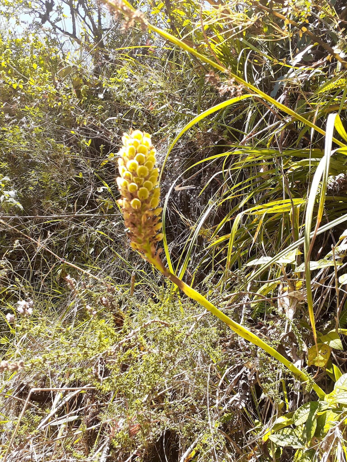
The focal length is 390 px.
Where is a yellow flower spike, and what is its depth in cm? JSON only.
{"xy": [148, 245], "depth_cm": 27.6}
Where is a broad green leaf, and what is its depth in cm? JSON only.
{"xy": [287, 438], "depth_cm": 41.4}
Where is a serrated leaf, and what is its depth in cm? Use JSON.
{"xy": [317, 265], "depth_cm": 45.1}
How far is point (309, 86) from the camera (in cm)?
61.5
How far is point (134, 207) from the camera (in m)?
0.28
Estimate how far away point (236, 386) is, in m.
0.53
